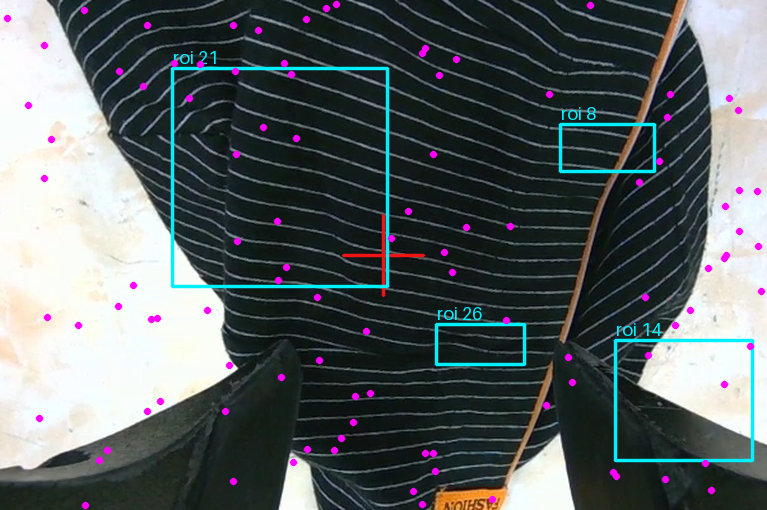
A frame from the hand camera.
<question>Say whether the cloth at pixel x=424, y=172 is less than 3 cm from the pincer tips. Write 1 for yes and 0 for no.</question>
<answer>0</answer>
